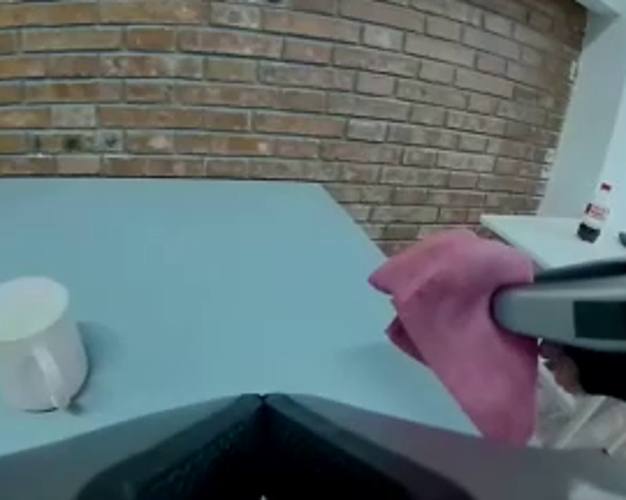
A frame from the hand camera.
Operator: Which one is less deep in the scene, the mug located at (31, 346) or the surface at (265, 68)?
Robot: The mug located at (31, 346).
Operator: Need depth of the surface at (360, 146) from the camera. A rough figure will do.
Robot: Approximately 887 mm.
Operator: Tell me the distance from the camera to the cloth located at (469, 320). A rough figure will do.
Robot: It's roughly 218 mm from the lens.
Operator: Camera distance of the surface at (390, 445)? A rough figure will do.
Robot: 79 mm from the camera.
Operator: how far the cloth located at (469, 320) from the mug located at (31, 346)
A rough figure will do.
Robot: Somewhere around 303 mm.
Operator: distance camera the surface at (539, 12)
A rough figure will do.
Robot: 841 mm or so.
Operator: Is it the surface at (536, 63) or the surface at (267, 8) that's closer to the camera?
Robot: Pretty sure it's the surface at (267, 8).
